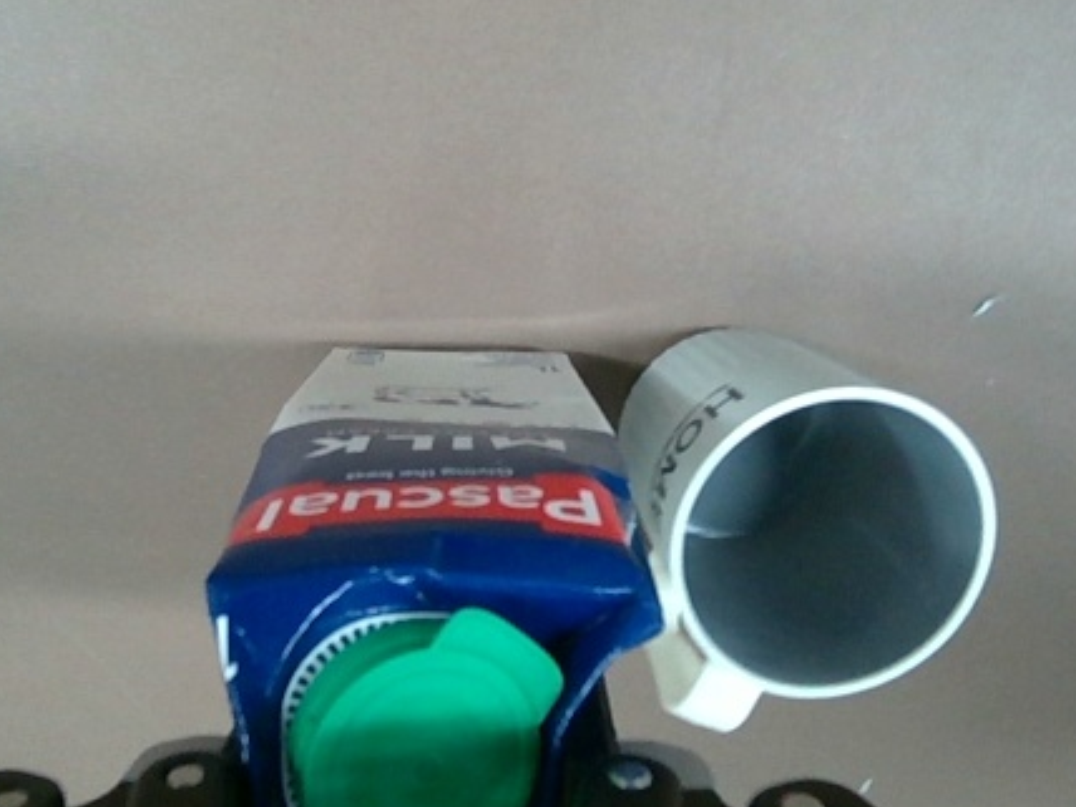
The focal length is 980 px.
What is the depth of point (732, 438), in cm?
23.9
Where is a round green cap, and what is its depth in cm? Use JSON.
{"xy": [416, 735], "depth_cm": 11.7}
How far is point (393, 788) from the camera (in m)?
0.12
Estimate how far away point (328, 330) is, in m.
0.32
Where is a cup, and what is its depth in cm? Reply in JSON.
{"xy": [818, 506], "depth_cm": 31.7}
